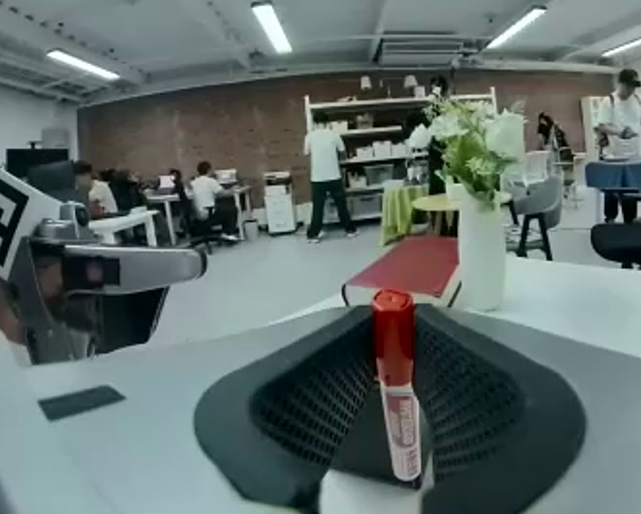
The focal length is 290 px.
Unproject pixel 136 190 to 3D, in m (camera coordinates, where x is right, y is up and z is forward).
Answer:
(-2.121, 0.628, 3.175)

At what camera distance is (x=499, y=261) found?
39.8 centimetres

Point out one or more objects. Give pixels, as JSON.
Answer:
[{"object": "pen", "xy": [394, 389]}]

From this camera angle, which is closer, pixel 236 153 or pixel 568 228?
pixel 568 228

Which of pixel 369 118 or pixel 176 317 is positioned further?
pixel 369 118

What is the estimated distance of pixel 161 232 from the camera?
4495 mm

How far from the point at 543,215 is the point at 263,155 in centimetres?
421.0

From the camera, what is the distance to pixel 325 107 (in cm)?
391.6

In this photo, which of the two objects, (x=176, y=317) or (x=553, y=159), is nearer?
(x=176, y=317)

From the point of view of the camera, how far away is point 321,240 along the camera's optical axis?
4.012m

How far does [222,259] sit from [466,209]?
358.6 centimetres

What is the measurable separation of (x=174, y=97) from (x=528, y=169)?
5832mm

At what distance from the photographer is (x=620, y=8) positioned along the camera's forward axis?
1.610 m

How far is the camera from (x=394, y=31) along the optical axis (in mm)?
3288

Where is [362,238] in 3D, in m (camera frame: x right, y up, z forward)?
(0.528, 0.225, 3.814)

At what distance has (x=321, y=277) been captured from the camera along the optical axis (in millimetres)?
2864

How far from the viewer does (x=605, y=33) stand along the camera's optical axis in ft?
7.298

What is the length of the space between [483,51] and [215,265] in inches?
189.59
